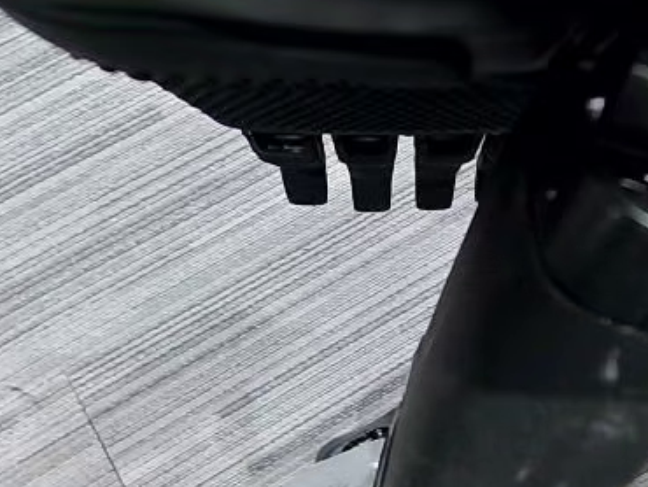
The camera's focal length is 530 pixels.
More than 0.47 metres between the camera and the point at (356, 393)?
Yes.
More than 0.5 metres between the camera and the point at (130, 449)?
Yes.
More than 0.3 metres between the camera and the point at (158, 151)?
Yes.
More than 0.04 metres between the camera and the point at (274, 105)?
Yes.
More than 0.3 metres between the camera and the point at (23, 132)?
Yes.
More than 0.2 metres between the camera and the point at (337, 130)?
No.
